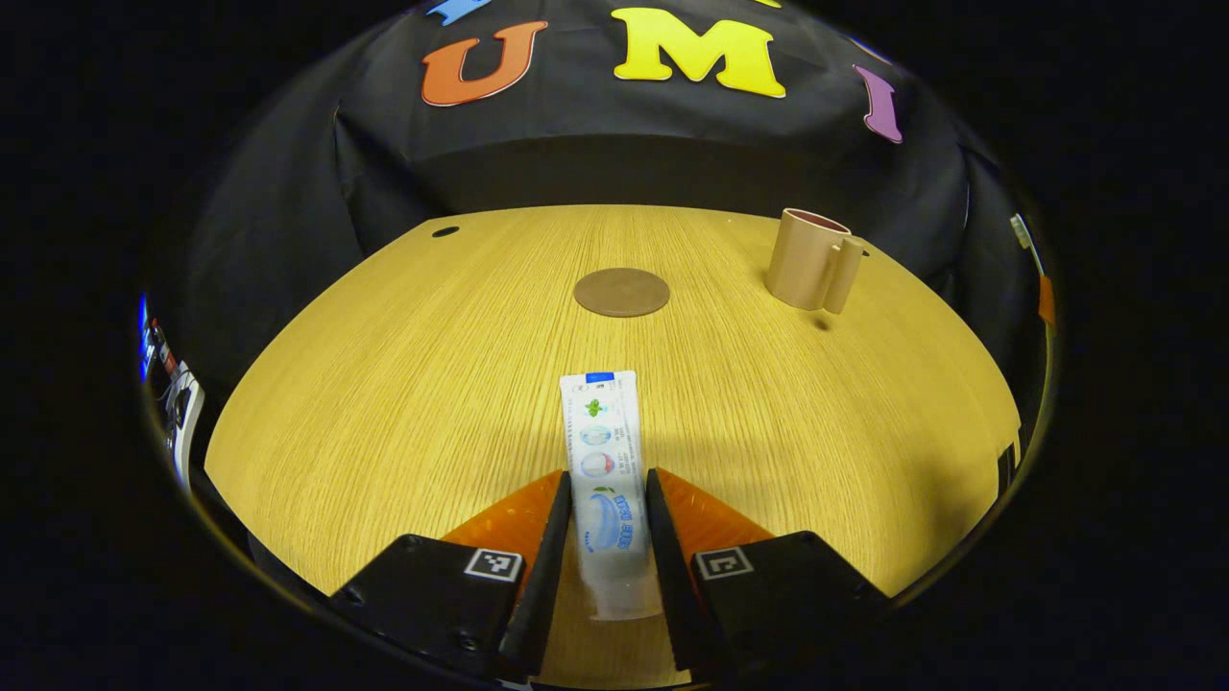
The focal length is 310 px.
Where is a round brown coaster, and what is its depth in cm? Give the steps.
Pixel: (621, 292)
Endpoints: (573, 292), (669, 292)
Apparent span = 669 - 573 = 96 px
Actual span: about 10.0 cm
Distance = focal length * actual span / apparent span = 310 * 10.0 / 96 = 32.3 cm
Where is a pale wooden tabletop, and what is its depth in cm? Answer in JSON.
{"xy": [403, 384], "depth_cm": 21.0}
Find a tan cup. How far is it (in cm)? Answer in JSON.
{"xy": [811, 259], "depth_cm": 24.2}
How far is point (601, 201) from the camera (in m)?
0.556
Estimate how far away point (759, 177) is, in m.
0.481
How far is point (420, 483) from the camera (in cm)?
14.7
